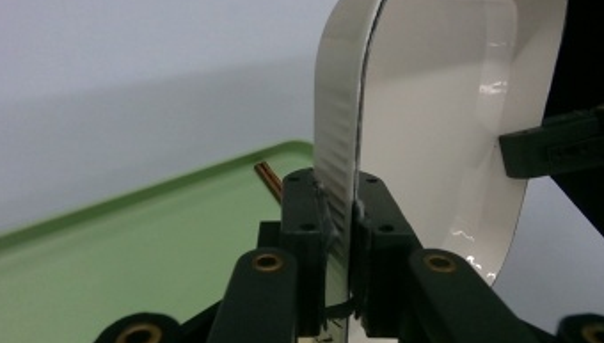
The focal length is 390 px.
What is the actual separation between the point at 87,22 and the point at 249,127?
13.7cm

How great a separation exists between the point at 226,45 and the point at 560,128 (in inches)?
9.82

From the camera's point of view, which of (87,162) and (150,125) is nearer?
(87,162)

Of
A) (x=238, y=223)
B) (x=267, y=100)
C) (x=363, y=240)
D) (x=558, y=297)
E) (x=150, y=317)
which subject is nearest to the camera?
(x=150, y=317)

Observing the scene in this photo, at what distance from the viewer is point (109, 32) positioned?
0.914 feet

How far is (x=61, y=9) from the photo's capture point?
27.1 centimetres

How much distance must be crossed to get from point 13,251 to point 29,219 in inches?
0.74

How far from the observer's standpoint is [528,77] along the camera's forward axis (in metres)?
0.19

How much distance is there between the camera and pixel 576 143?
0.17 metres

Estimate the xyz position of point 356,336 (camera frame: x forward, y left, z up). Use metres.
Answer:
(0.162, -0.023, -0.070)

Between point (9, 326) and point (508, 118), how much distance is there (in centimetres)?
25.7

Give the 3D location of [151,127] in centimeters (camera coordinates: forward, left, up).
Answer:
(25.5, 10.0, 2.9)

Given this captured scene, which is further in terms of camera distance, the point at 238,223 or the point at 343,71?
the point at 238,223

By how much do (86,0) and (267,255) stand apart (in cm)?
29.7

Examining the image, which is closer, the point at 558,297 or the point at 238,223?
the point at 238,223

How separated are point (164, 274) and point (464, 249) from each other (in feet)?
0.54

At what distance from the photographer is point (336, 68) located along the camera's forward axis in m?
0.09

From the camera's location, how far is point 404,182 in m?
0.18

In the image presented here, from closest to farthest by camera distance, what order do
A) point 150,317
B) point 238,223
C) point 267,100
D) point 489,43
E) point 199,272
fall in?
point 150,317, point 489,43, point 199,272, point 238,223, point 267,100

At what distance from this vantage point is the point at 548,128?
18.0 cm

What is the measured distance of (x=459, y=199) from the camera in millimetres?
200

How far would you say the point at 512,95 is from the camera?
192mm

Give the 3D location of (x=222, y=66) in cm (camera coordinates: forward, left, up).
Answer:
(31.0, 6.3, 8.4)
